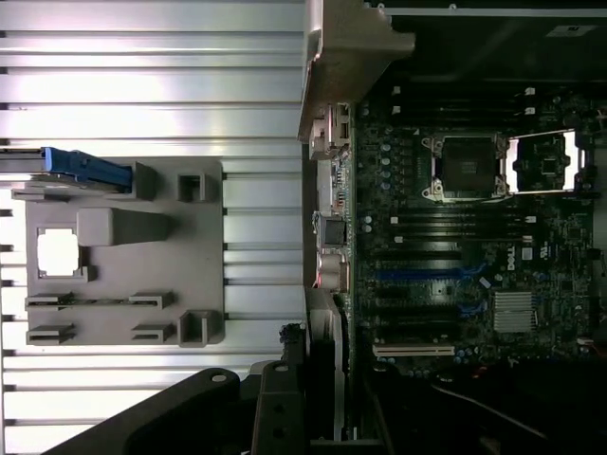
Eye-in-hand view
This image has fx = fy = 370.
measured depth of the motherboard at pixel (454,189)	0.405 metres
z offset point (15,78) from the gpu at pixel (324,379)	0.297 metres
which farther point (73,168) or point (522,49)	Point (522,49)
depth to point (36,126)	0.420 metres
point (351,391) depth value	0.119 metres
